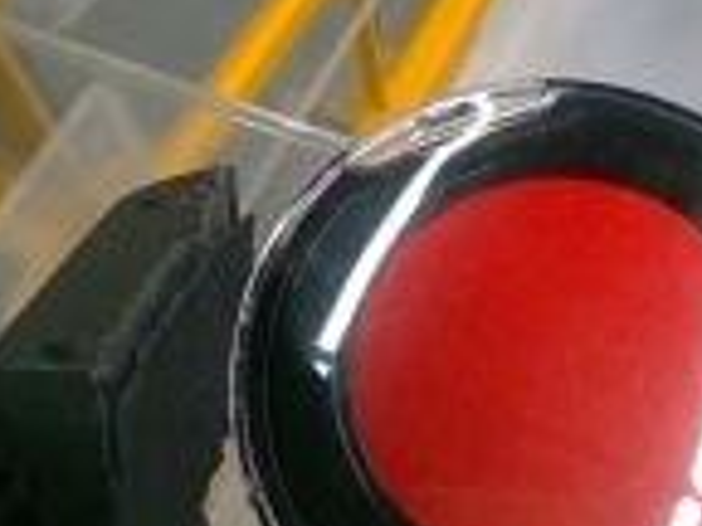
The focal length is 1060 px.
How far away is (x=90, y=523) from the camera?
0.234ft

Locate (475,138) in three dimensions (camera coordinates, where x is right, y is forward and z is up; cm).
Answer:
(1.1, 8.8, 1.1)

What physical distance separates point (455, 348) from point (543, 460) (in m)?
0.011

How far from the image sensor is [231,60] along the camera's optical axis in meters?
0.287

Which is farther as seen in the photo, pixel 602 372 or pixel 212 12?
pixel 212 12

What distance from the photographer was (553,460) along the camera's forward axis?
78 millimetres

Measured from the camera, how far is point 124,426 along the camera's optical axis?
0.234ft

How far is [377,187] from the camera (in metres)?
0.088

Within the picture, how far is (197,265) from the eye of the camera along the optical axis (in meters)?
0.086

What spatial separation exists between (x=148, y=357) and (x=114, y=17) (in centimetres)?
17.6

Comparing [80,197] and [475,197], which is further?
[80,197]

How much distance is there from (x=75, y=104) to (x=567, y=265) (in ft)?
0.463

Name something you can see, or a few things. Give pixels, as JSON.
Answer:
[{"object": "clear drawer", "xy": [143, 94]}]

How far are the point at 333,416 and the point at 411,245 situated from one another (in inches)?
0.60

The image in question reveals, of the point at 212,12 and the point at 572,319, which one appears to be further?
the point at 212,12

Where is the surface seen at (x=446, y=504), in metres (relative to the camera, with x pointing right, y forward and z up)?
(0.007, 0.078, -0.017)

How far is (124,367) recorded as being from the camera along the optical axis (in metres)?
0.072

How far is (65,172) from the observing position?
18.6cm
